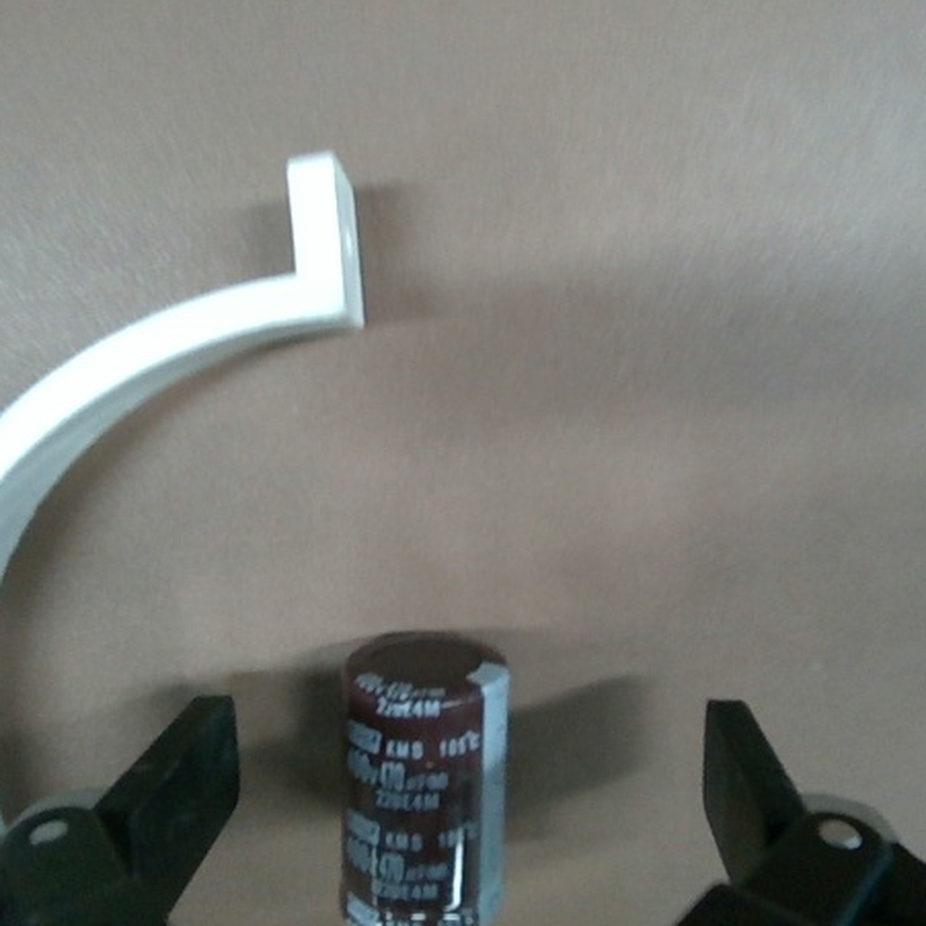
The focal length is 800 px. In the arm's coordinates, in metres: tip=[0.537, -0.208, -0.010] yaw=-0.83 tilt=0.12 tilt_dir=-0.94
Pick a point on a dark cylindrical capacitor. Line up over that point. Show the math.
Dark cylindrical capacitor: pixel (423, 690)
Spot straight below the gripper: (469, 742)
Error right in the image ≈ -0.009 m
Error up in the image ≈ 0.024 m
Image right, in the arm's axes = (cos(yaw), sin(yaw)) = (cos(-0.83), sin(-0.83)) = (0.675, -0.738)
Image up, in the arm's axes = (-sin(yaw), cos(yaw)) = (0.738, 0.675)
Move = error right · image right + error up · image up = -0.009 · (0.675, -0.738) + 0.024 · (0.738, 0.675) = (0.012, 0.023) m
New position = tip + move = (0.537, -0.208) + (0.012, 0.023) = (0.549, -0.185) m
Distance to move = √(0.012² + 0.023²) = 0.026 m
Already lined up (within 0.02 m)? 0.026 ≥ 0.02, so no
